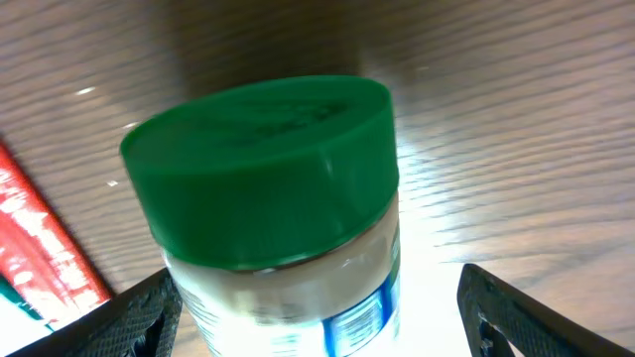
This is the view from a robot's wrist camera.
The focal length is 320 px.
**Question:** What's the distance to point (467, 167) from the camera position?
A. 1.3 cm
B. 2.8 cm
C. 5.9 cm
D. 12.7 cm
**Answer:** D

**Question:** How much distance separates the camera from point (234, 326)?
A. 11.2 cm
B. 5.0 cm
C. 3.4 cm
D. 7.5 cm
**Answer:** D

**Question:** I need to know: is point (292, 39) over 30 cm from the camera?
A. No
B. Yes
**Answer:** A

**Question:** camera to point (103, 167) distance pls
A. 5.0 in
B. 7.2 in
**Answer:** A

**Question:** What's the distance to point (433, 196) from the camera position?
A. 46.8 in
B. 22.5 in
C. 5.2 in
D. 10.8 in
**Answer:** C

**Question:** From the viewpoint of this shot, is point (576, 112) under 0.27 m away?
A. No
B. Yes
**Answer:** B

